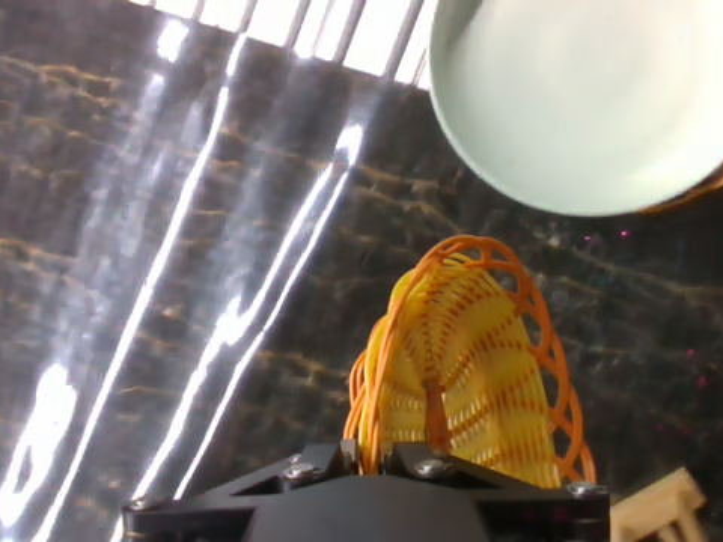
Prompt: Which of point x=286, y=100 and point x=527, y=185 is at the greater distance from the camera?
a. point x=527, y=185
b. point x=286, y=100
Response: b

Prompt: Which of point x=211, y=393 and point x=576, y=282 is at the greater distance from the camera?
a. point x=576, y=282
b. point x=211, y=393
Response: b

Prompt: Which of point x=220, y=292 and point x=553, y=134 is at the greater distance from the camera?
a. point x=220, y=292
b. point x=553, y=134
Response: a

